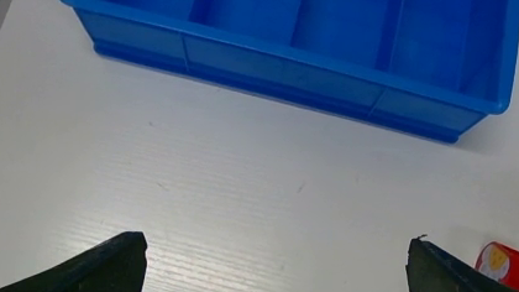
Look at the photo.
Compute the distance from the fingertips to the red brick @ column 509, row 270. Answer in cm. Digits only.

27.2

